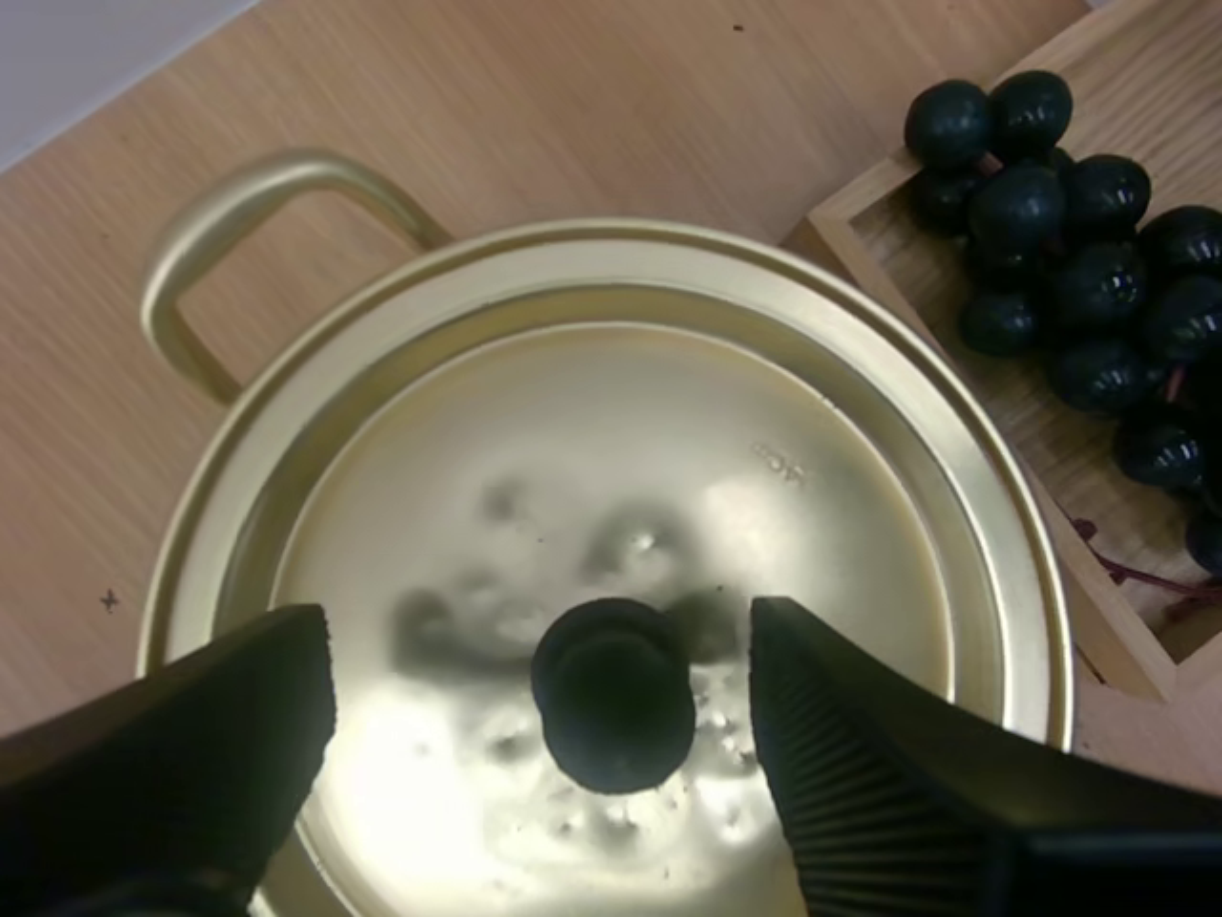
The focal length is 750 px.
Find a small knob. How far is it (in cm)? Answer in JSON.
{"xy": [608, 667], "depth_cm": 11.1}
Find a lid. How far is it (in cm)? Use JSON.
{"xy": [554, 419], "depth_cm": 14.3}
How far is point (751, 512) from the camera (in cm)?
14.2
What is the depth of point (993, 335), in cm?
18.8
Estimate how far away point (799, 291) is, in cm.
14.2
